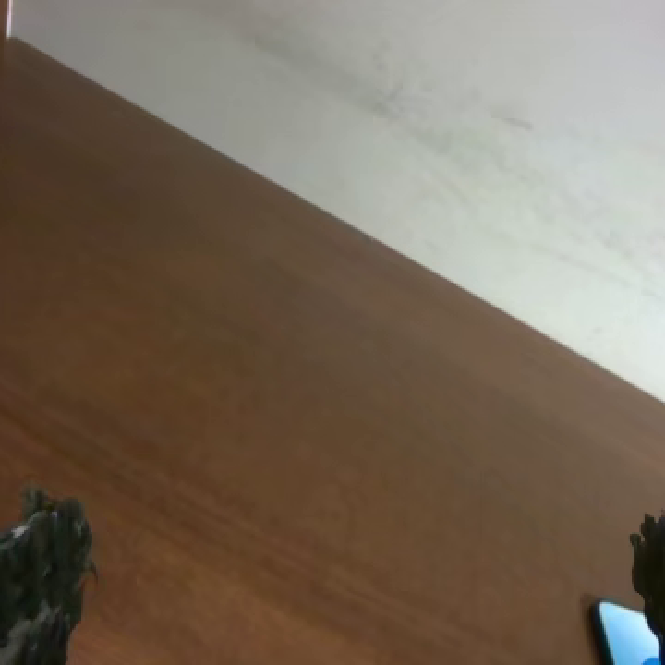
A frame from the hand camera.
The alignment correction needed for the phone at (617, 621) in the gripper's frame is 14.0 centimetres right and 22.7 centimetres down.
